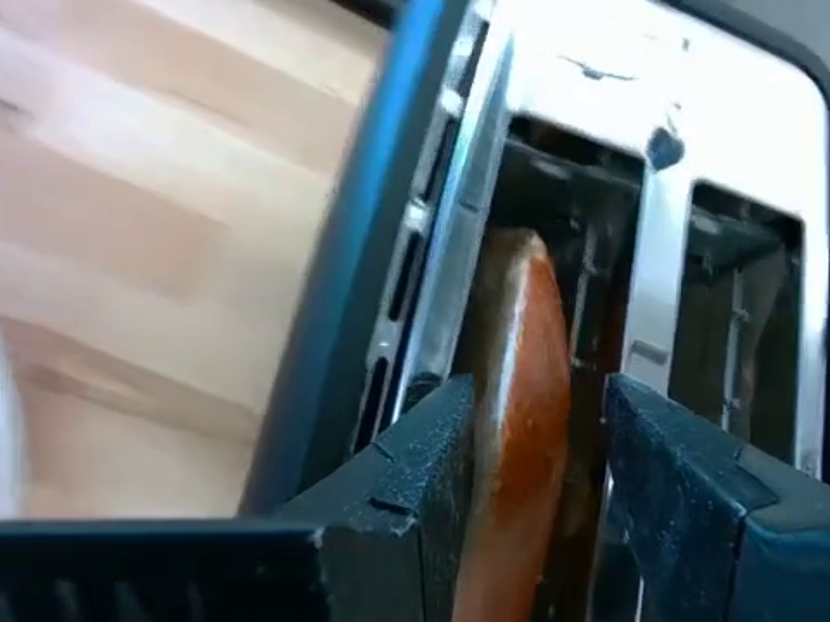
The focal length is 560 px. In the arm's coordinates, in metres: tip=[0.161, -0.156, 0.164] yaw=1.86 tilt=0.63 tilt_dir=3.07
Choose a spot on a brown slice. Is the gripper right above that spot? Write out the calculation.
Brown slice: at (524, 401)
Spot straight below the gripper: (550, 407)
Gap right in the image ≈ -0.006 m
Gap up in the image ≈ 0.001 m
Image right, in the arm's axes = (cos(yaw), sin(yaw)) = (cos(1.86), sin(1.86)) = (-0.285, 0.958)
Image up, in the arm's axes = (-sin(yaw), cos(yaw)) = (-0.958, -0.285)
Move = gap right × image right + gap up × image up = -0.006 × (-0.285, 0.958) + 0.001 × (-0.958, -0.285) = (0.001, -0.006) m
New position = tip + move = (0.161, -0.156) + (0.001, -0.006) = (0.162, -0.162) m
Length of the move = √(0.001² + (-0.006)²) = 0.006 m
Lined up (within 0.02 m)? 0.006 < 0.02, so yes
